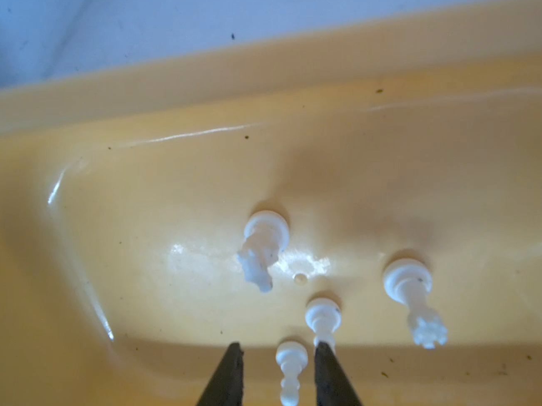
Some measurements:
Prompt: In this photo, which way should my eyes move to go from the white pawn to the queen, right or left?
A. left
B. right
Response: B. right

Prompt: Which thirds line could the queen reach without crossing the centre of the frame: left or right?
A. left
B. right
Response: B. right

